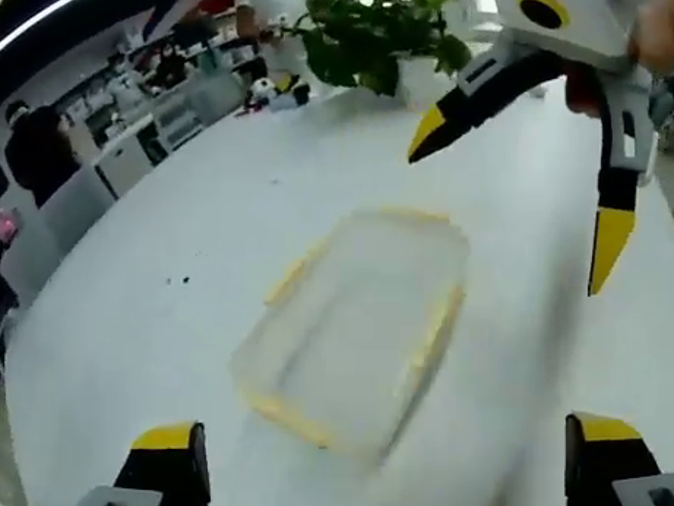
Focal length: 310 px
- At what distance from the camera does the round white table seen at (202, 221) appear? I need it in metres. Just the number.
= 0.464
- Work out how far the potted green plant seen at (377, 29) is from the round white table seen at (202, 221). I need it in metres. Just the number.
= 0.461
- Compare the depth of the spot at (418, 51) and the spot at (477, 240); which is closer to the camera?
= spot at (477, 240)
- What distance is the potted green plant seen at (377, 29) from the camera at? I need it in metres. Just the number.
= 0.473
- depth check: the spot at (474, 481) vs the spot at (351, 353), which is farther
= spot at (351, 353)
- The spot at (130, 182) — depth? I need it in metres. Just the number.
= 2.157
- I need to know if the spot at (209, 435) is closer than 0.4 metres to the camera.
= yes
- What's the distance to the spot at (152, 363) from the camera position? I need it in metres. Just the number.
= 0.288
